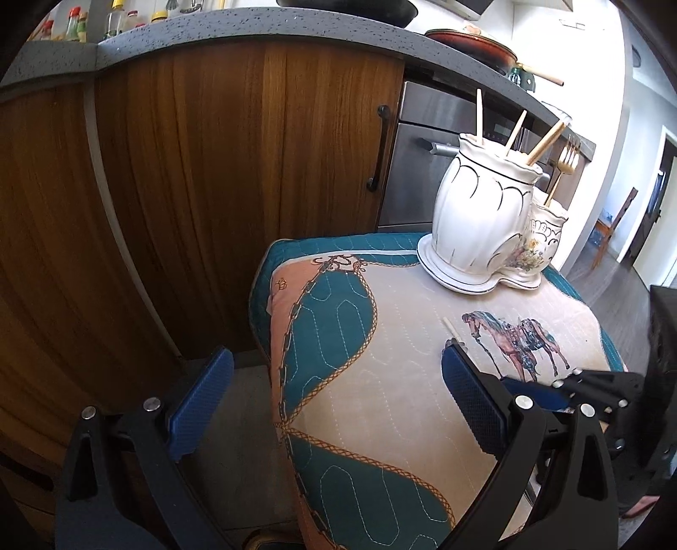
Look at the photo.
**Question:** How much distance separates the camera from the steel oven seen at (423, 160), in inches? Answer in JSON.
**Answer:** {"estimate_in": 17.0}

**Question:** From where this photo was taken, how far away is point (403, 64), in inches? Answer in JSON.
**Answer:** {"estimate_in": 11.7}

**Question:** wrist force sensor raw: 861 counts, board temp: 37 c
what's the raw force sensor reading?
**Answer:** 861 counts

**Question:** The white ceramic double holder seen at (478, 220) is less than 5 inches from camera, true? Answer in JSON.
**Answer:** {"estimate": false}

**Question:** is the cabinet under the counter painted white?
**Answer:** no, it's brown with a wood grain.

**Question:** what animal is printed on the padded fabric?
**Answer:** a horse

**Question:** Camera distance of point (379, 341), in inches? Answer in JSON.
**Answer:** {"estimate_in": 8.0}

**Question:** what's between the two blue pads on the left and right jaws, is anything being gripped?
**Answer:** nothing, the jaws are open

